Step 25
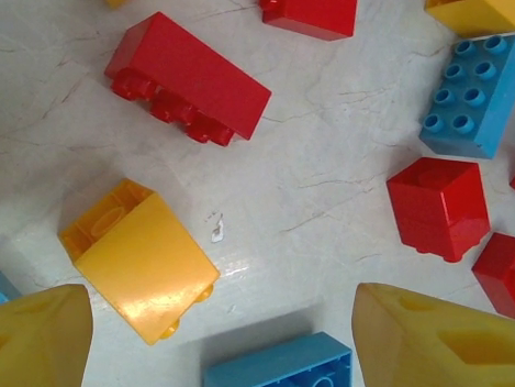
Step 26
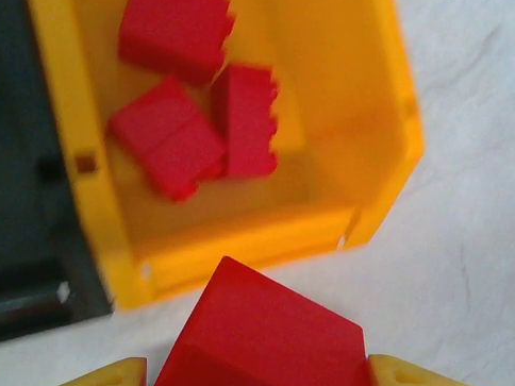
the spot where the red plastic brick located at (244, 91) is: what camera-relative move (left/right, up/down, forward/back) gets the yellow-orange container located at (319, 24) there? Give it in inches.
1.3 inches to the left, then 1.2 inches down, then 0.1 inches back.
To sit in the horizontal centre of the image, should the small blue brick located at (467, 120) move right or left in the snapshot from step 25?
Left.
